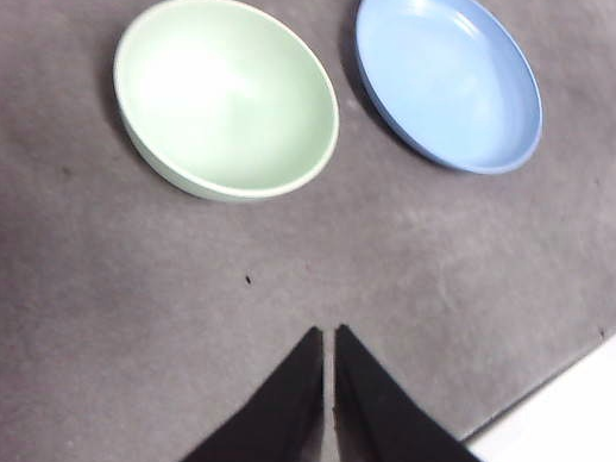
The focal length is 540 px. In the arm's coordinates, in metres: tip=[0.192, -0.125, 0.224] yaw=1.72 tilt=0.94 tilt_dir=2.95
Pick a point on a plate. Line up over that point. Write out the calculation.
Plate: pixel (448, 72)
Spot straight below the gripper: (173, 441)
Gap right in the image: about 0.207 m
Gap up in the image: about 0.326 m
Image right, in the arm's axes = (cos(yaw), sin(yaw)) = (cos(1.72), sin(1.72)) = (-0.149, 0.989)
Image up, in the arm's axes = (-sin(yaw), cos(yaw)) = (-0.989, -0.149)
Move = gap right * image right + gap up * image up = 0.207 * (-0.149, 0.989) + 0.326 * (-0.989, -0.149) = (-0.353, 0.156) m
Target = tip + move = (0.192, -0.125) + (-0.353, 0.156) = (-0.161, 0.031) m
Length of the move = sqrt((-0.353)^2 + 0.156^2) = 0.386 m
Lined up to begin with (within 0.02 m)? 0.386 >= 0.02, so no
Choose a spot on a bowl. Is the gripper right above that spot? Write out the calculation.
Bowl: pixel (227, 97)
Spot straight below the gripper: (173, 441)
Gap right in the image: about 0.003 m
Gap up in the image: about 0.223 m
Image right, in the arm's axes = (cos(yaw), sin(yaw)) = (cos(1.72), sin(1.72)) = (-0.149, 0.989)
Image up, in the arm's axes = (-sin(yaw), cos(yaw)) = (-0.989, -0.149)
Move = gap right * image right + gap up * image up = 0.003 * (-0.149, 0.989) + 0.223 * (-0.989, -0.149) = (-0.221, -0.030) m
Target = tip + move = (0.192, -0.125) + (-0.221, -0.030) = (-0.029, -0.155) m
Length of the move = sqrt((-0.221)^2 + (-0.030)^2) = 0.223 m
Lined up (within 0.02 m)? 0.223 >= 0.02, so no
